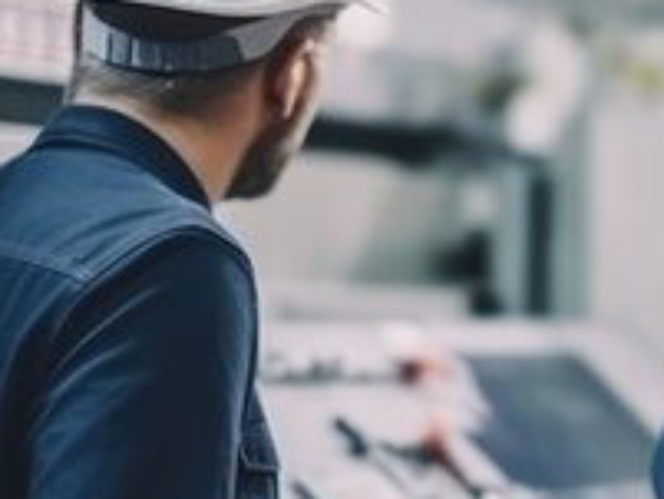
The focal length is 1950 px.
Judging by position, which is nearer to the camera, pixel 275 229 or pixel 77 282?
pixel 77 282

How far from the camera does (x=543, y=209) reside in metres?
3.03

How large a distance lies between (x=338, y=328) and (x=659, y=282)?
2.51ft

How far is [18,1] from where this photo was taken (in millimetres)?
2258

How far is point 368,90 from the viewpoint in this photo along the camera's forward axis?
283cm

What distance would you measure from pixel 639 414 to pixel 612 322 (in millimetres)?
345

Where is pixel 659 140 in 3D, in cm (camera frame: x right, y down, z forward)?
(51, -17, 301)

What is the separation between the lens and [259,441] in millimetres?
1496

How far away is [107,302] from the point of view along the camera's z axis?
52.5 inches

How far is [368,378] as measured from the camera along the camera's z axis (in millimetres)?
2323

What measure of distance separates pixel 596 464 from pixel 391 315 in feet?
1.10

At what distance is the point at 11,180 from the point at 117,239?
0.53 ft

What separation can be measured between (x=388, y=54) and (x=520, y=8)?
1.43ft

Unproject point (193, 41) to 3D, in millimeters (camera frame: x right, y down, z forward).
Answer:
(-108, -165, 1564)

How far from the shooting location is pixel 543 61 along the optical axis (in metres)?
3.12

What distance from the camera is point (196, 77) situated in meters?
1.56

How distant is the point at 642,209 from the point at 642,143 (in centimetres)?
11

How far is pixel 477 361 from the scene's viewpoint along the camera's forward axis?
251 cm

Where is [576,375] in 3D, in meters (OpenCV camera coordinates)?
(0.33, 0.17, 2.63)
